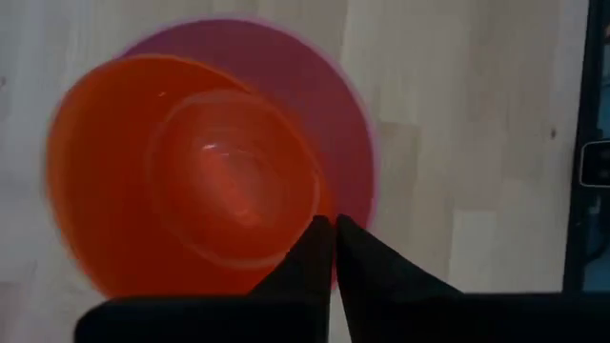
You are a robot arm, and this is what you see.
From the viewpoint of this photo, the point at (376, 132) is 30.2 cm away.
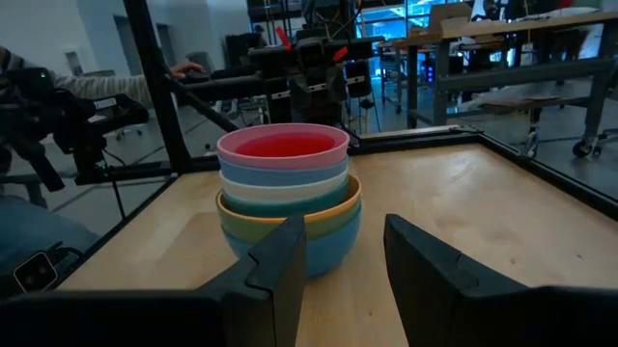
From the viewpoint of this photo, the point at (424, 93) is 319.9 cm away.
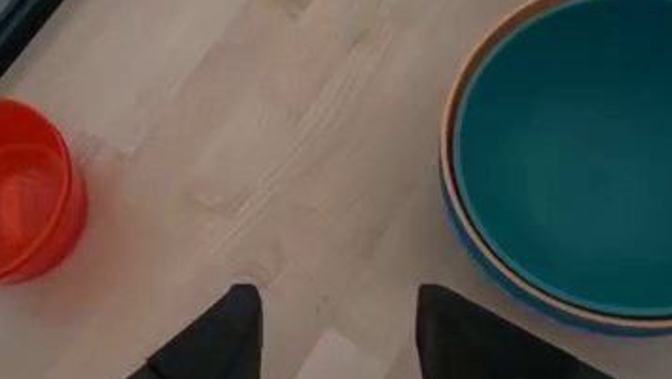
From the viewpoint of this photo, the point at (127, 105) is 42.2 cm away.
